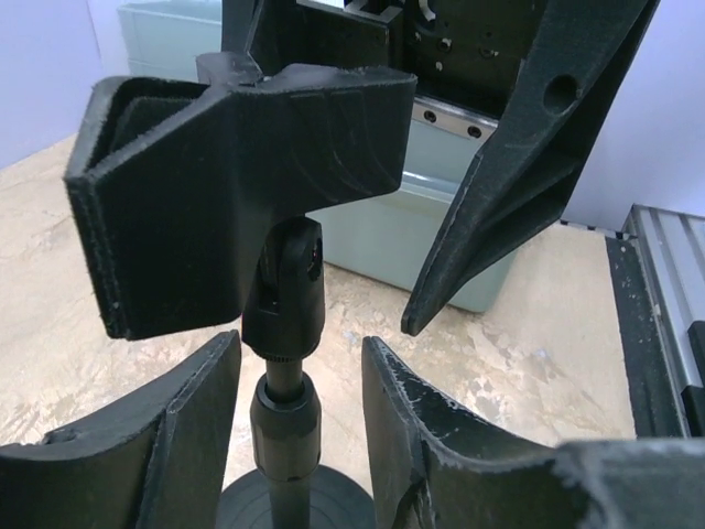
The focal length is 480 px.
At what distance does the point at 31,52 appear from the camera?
57.0cm

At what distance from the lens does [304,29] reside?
0.183 metres

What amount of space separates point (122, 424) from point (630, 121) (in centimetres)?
57.3

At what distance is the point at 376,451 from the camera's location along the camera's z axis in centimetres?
9.9

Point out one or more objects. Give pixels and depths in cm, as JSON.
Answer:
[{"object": "black microphone stand", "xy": [286, 413], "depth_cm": 14.8}]

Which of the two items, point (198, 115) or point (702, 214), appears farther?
point (702, 214)

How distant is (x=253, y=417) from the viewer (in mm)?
154

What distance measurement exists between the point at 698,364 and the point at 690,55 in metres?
0.289

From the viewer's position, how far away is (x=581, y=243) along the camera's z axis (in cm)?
50.9

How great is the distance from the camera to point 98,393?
31.8cm

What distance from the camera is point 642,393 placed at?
0.357 meters

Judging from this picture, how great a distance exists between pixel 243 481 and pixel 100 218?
24.6 cm

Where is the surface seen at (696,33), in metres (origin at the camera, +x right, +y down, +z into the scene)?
(0.312, -0.210, 0.450)

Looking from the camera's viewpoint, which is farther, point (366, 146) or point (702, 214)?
point (702, 214)

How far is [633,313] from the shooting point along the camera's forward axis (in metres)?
0.430

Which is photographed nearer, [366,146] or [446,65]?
[366,146]

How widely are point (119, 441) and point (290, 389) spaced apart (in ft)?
0.267

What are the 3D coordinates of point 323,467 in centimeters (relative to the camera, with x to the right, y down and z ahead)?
(-1.8, 11.9, 27.8)
